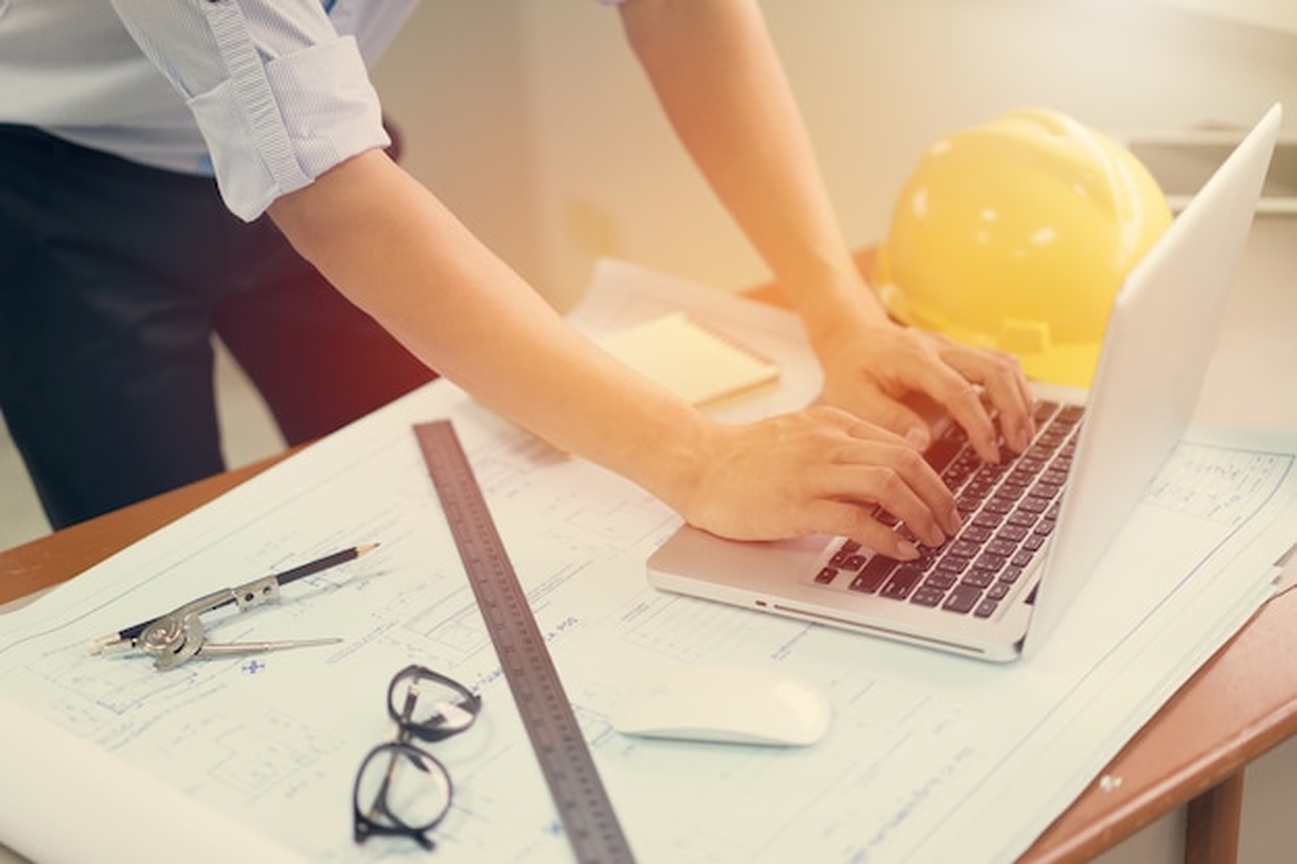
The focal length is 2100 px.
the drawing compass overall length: 0.6 feet
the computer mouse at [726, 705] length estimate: 0.4 feet
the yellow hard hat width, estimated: 0.7 feet
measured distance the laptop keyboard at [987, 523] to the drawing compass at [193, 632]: 1.6 feet
